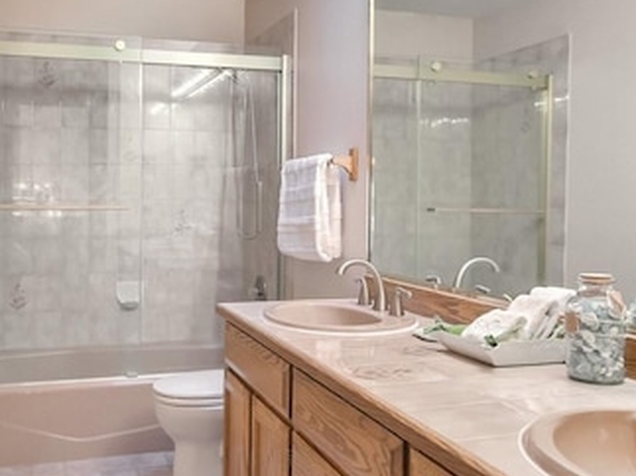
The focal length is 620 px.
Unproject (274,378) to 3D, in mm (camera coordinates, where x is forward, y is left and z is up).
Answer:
(1673, 124, -373)

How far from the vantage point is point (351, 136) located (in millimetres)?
2465

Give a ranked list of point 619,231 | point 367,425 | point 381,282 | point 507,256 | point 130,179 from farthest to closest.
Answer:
point 130,179, point 381,282, point 507,256, point 619,231, point 367,425

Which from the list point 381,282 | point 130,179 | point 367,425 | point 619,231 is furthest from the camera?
point 130,179

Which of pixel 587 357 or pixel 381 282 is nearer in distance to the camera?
pixel 587 357

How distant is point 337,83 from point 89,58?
4.47 feet

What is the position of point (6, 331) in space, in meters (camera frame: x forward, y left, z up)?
(3.08, 1.65, -0.50)

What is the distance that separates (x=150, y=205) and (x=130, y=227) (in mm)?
179

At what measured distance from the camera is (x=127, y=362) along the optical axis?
3147 mm

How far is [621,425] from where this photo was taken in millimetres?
1087

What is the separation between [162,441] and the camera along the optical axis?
296 cm

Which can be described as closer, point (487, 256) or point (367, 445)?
point (367, 445)

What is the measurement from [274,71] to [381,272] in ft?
4.52

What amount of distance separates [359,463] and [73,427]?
2.02 meters

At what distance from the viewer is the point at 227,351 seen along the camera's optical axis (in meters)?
2.12

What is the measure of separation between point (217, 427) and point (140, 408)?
25.4 inches

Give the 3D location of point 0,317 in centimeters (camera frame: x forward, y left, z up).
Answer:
(308, 168, -43)

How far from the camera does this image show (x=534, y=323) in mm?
1466

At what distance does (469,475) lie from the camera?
0.91 meters

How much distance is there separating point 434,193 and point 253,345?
78 centimetres

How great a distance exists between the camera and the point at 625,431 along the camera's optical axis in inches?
42.7

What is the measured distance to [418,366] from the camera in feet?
4.60

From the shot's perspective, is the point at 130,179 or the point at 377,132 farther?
the point at 130,179
